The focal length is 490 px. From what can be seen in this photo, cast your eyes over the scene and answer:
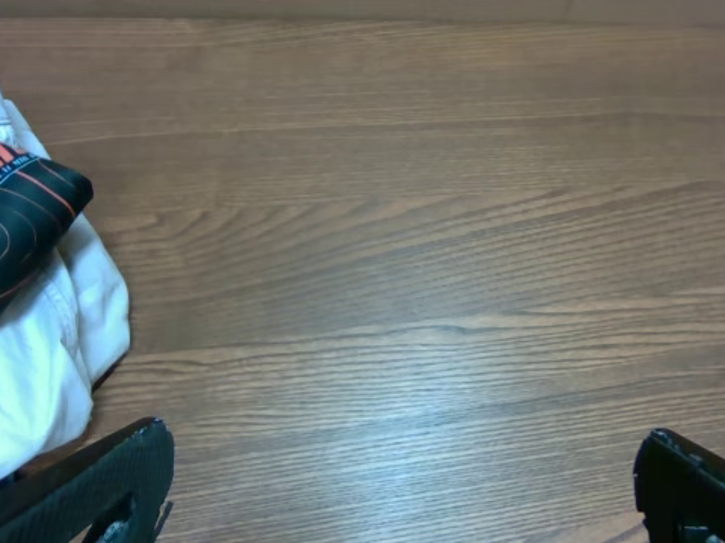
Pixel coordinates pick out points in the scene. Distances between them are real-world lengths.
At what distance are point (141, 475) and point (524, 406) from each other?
0.320m

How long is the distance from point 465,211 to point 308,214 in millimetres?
140

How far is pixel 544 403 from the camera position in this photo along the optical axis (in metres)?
0.360

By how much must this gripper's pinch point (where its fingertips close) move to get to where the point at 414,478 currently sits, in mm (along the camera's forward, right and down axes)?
(236, 28, 107)

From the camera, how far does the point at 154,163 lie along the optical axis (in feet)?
1.458

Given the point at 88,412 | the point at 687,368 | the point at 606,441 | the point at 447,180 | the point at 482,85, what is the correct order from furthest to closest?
1. the point at 482,85
2. the point at 447,180
3. the point at 687,368
4. the point at 606,441
5. the point at 88,412

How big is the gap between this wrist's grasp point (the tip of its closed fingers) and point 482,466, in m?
0.273

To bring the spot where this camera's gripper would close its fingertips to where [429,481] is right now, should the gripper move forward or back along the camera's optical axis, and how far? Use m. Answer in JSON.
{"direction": "forward", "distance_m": 0.236}

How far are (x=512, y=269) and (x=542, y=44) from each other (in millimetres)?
320

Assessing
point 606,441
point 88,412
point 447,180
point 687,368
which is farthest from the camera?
point 447,180

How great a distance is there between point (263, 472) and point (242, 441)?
2.6 cm

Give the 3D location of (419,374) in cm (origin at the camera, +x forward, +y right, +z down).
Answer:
(36.6, 4.3, 7.7)

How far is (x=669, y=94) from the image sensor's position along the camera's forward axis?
0.541 meters

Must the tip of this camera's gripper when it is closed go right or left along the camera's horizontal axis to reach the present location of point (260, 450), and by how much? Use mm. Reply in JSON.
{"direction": "left", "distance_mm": 76}

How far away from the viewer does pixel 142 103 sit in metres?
0.477

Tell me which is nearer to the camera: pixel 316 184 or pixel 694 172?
pixel 316 184

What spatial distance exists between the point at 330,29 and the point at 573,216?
1.100 feet

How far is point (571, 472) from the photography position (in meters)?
0.336

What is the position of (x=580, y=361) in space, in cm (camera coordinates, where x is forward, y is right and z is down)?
(37.7, 17.5, 7.2)

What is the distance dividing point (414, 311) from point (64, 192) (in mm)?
249

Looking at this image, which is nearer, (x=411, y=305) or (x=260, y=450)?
(x=260, y=450)

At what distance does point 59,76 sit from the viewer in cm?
48.7

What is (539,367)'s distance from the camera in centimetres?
37.3

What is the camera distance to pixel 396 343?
0.377 meters

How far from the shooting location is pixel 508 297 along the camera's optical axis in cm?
40.1

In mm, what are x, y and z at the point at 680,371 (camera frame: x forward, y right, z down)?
(377, 261, 82)
